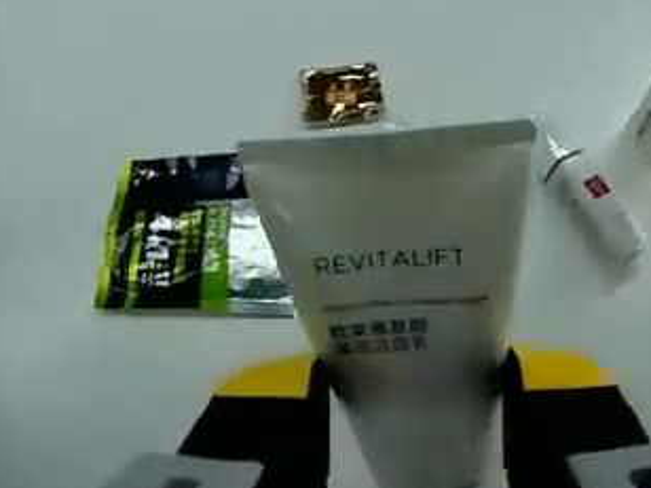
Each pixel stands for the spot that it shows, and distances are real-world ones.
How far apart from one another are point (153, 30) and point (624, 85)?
1.548 feet

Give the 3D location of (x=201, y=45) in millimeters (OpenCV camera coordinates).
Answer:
(-122, -178, 378)

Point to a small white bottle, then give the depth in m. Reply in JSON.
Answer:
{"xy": [592, 203], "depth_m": 0.249}

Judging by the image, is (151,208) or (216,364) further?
(151,208)

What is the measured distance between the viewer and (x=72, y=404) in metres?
0.244

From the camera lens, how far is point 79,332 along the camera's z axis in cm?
26.5

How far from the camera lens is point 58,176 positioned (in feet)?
1.054

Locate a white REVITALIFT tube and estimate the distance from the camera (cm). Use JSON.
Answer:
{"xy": [400, 275], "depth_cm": 9.0}

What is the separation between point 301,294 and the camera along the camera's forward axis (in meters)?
0.098

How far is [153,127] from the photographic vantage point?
33.6 cm

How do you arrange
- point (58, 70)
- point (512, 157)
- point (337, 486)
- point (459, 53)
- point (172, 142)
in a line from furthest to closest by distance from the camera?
point (58, 70)
point (459, 53)
point (172, 142)
point (337, 486)
point (512, 157)

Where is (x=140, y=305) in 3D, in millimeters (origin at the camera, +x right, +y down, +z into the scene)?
(-120, 44, 271)

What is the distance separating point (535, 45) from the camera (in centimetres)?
35.6

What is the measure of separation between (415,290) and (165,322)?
217 millimetres

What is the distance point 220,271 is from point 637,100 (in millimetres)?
379

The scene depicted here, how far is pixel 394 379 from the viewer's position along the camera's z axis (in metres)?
0.106

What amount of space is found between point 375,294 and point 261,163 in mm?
35

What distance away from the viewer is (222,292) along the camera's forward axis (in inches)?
10.69

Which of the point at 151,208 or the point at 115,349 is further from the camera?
the point at 151,208

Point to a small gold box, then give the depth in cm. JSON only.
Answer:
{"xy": [341, 91], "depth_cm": 33.8}
